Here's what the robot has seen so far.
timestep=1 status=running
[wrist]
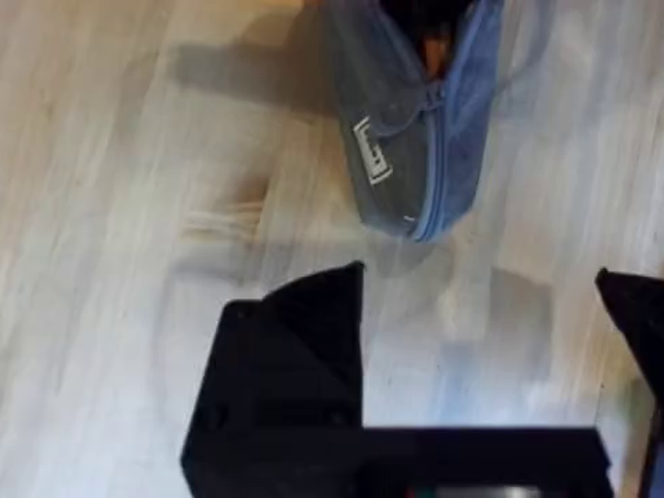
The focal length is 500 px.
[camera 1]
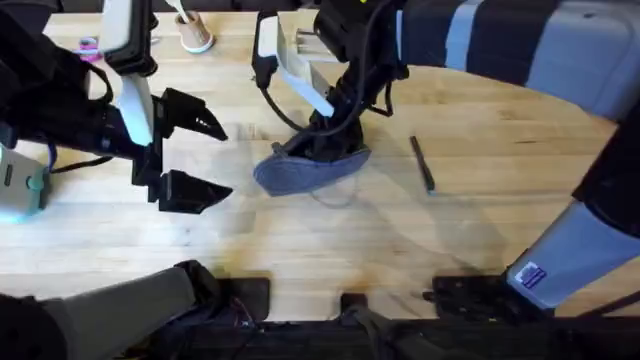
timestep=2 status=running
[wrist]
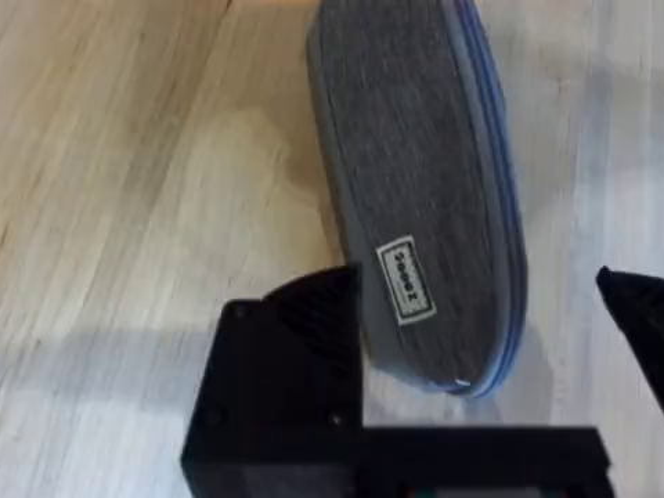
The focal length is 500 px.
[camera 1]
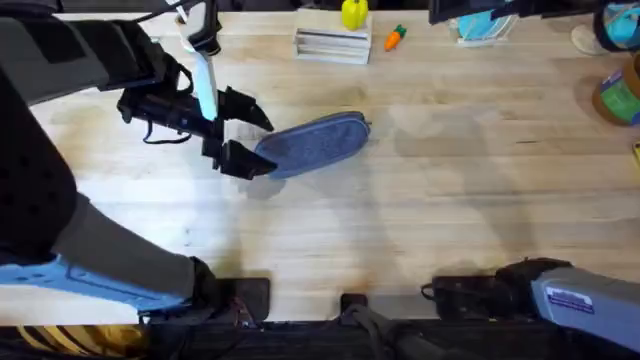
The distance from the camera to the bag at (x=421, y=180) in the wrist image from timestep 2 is 21.3 centimeters.
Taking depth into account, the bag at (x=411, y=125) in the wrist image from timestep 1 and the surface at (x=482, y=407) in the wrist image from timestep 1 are 19.0 centimeters apart.
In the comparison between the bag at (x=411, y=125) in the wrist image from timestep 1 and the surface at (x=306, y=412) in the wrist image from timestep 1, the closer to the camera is the surface at (x=306, y=412) in the wrist image from timestep 1.
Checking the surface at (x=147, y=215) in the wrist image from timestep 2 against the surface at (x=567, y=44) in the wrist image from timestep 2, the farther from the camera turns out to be the surface at (x=567, y=44) in the wrist image from timestep 2.
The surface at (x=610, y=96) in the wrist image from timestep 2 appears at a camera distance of 33.8 centimeters.
